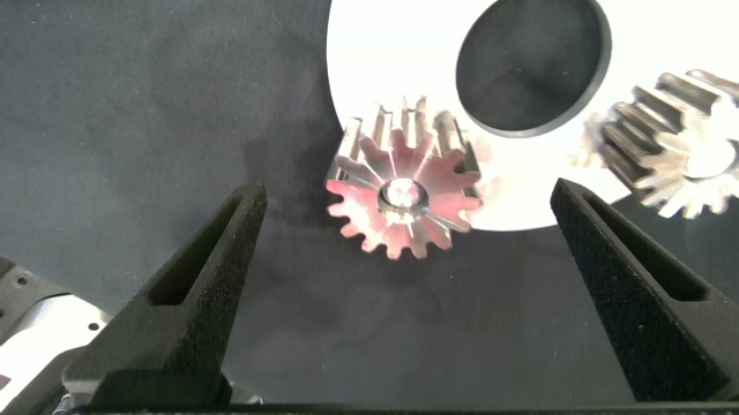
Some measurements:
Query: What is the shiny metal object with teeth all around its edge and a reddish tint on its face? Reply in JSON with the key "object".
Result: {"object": "gear"}
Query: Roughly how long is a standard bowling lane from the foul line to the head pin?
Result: About 18 metres (60 feet).
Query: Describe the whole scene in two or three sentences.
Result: A gripper with two black fingers is held over a dark grey surface. A silver toothed gear with a pinkish tint sits between the fingers, near the edge of a bright white disc with a round opening. A second metal gear is at the right edge, and part of a light-coloured piece with small holes shows at the lower left.
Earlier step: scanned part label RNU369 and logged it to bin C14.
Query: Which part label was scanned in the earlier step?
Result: The part label scanned was RNU369.
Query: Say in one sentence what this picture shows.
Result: Two shiny metal gears and a white disc with a round hole lie on a dark surface, seen between the black fingers of a gripper.
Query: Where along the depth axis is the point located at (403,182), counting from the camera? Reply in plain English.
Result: Somewhere near 11.6 centimetres.
